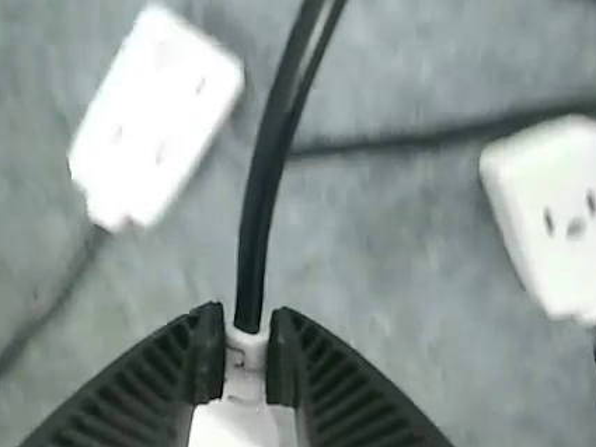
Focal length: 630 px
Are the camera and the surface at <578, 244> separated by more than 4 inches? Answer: yes
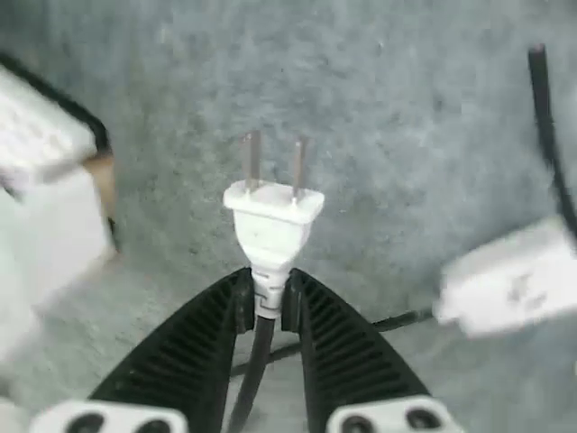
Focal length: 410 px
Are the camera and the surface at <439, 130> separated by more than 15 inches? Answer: no
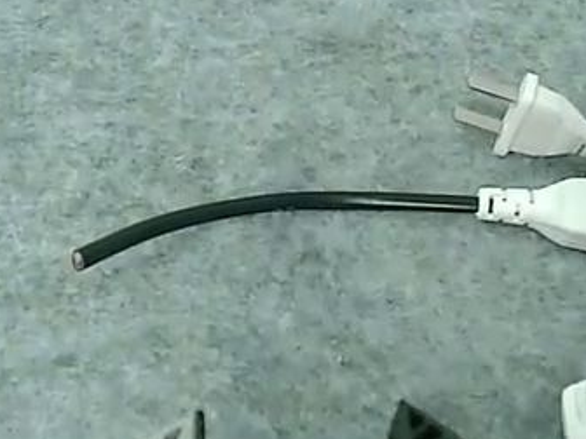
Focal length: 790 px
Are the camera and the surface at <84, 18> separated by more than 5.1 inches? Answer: yes
